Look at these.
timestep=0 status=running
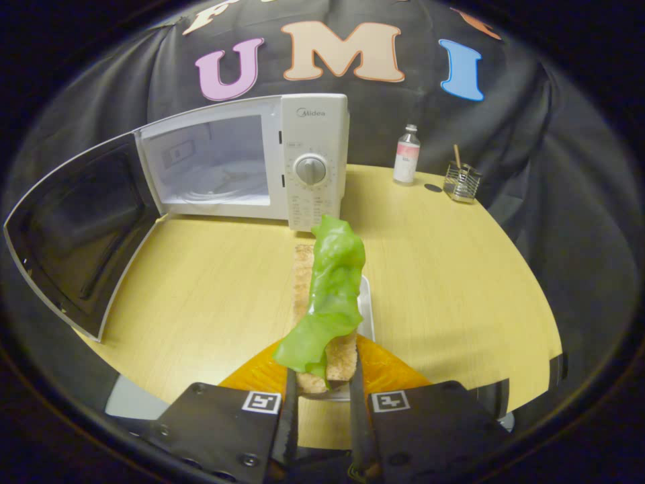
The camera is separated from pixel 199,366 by 185 millimeters.
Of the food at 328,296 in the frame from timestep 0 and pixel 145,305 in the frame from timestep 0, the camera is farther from pixel 145,305 in the frame from timestep 0.
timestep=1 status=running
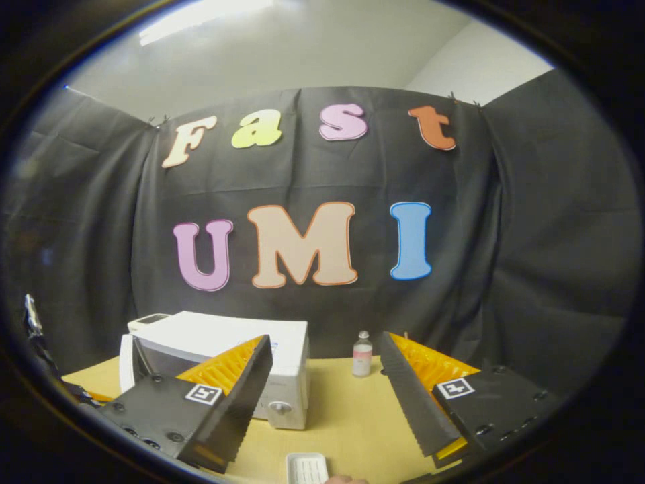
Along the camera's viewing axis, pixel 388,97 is 735 millimeters out.
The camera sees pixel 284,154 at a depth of 750 millimeters.
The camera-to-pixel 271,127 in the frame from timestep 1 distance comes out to 768 millimeters.
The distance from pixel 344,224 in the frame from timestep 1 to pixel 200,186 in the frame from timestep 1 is 612 millimeters.
